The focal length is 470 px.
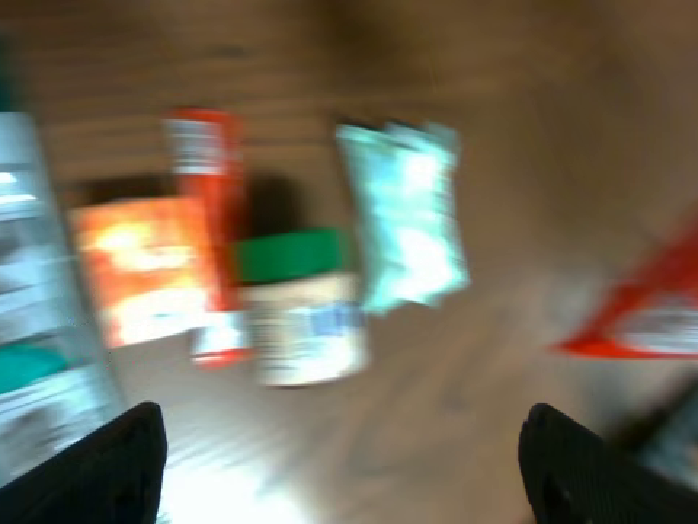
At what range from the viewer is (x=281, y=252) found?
0.249 metres

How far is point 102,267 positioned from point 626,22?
1.814 feet

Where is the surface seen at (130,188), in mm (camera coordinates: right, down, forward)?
(-125, -42, 266)

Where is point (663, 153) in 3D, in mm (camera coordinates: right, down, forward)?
(356, -123, 537)

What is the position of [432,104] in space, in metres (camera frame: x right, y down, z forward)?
(0.065, -0.124, 0.373)

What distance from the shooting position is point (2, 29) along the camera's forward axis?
235 mm

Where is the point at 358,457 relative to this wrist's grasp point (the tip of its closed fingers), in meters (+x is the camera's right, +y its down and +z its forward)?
(0.010, 0.109, 0.250)

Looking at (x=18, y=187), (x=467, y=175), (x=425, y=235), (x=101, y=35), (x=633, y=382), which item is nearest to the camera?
(x=18, y=187)

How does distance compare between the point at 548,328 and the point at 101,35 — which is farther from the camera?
the point at 548,328

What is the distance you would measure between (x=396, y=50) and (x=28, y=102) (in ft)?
0.802

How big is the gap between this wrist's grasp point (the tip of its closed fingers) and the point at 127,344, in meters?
0.190

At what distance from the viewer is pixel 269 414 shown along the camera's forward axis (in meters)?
0.310

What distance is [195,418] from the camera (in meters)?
0.287

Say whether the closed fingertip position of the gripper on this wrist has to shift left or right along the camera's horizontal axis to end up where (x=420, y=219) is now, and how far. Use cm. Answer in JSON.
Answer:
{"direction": "right", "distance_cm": 5.3}

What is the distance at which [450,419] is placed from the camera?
388 millimetres

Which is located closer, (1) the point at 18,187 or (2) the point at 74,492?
(2) the point at 74,492

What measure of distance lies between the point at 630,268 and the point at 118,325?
1.632 ft

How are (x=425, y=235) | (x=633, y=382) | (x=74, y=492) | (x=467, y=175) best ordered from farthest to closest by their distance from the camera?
(x=633, y=382) > (x=467, y=175) > (x=425, y=235) > (x=74, y=492)

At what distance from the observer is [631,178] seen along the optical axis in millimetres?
507

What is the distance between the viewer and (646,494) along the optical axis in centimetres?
6.1

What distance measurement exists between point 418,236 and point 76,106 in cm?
22.2

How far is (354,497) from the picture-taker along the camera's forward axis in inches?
13.54

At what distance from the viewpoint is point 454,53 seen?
383mm

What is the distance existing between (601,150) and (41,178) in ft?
1.589

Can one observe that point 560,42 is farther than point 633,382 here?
No

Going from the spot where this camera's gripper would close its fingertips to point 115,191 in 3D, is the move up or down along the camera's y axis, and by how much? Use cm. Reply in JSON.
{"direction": "up", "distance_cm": 7.4}

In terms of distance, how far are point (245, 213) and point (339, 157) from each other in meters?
0.080
